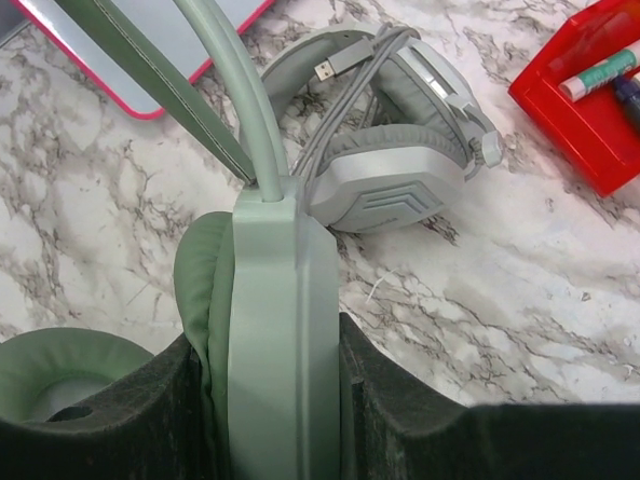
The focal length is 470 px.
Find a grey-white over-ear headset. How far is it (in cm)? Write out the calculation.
Location: (385, 172)
Edge pixels: (303, 151), (468, 85)
Span in the image = √((468 - 303)² + (151 - 85)²) = 178 px
Actual span ≈ 12.7 cm
Distance from the camera = focal length × actual span / span in the image = 470 × 12.7 / 178 = 33.5 cm
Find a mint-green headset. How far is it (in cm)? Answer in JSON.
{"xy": [256, 258], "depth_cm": 11.4}
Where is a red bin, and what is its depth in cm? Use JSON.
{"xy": [586, 126], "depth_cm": 35.0}
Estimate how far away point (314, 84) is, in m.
0.463
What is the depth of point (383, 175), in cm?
31.5
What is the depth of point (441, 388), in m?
0.358
